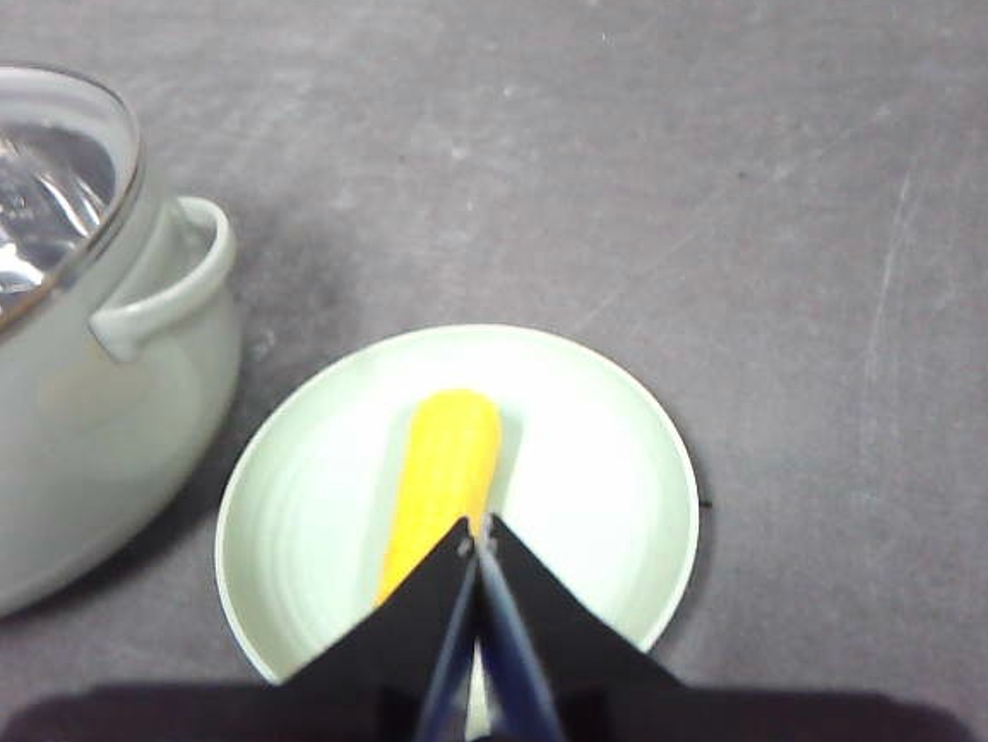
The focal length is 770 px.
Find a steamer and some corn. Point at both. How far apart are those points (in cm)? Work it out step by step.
Steamer: pixel (57, 424), depth ≈ 27.9 cm
Corn: pixel (440, 475), depth ≈ 31.6 cm
Offset in the image plane ≈ 13.8 cm
Depth offset = 31.6 - 27.9 = 3.7 cm
Total distance = √(offset in the image plane² + depth offset²) = √(13.8² + 3.7²) = 14.3 cm
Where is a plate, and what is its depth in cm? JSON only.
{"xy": [620, 475], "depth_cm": 34.7}
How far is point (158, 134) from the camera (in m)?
0.60
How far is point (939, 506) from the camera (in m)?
0.33
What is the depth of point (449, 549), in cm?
11.4
